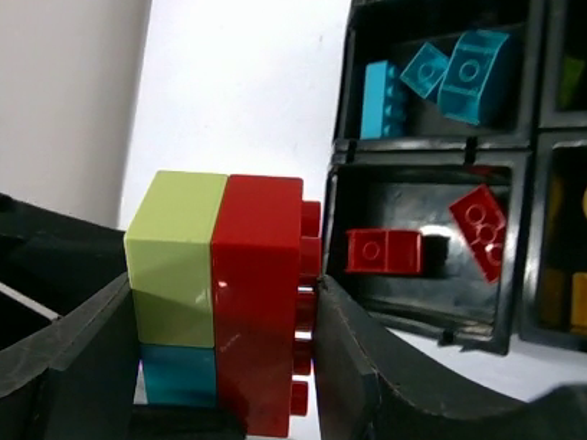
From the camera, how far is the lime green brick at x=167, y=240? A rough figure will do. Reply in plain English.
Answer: Depth: 12 centimeters.
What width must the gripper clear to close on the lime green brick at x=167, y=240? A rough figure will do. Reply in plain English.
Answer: Approximately 2 centimeters.
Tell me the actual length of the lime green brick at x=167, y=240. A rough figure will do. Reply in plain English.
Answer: About 4 centimeters.
